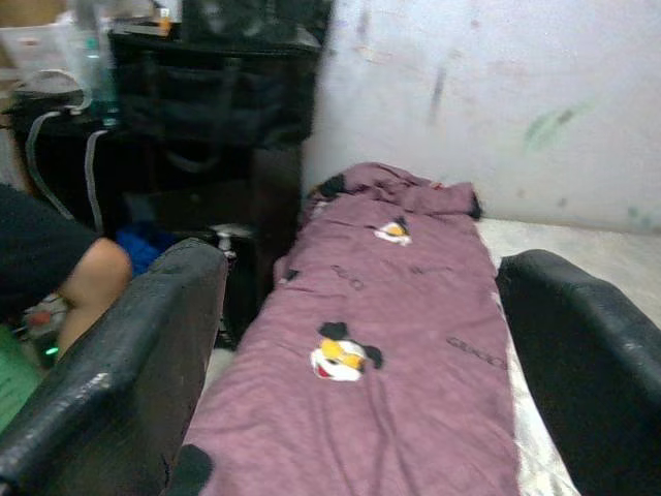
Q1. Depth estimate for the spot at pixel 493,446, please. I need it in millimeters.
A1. approx. 501 millimeters

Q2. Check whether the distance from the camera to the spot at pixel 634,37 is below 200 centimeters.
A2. yes

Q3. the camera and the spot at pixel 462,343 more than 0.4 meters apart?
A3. yes

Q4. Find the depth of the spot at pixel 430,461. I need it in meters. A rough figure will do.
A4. approx. 0.48 meters

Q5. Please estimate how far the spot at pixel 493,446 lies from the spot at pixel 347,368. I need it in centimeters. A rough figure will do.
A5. approx. 22 centimeters

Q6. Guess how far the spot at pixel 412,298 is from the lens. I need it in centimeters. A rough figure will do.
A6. approx. 80 centimeters

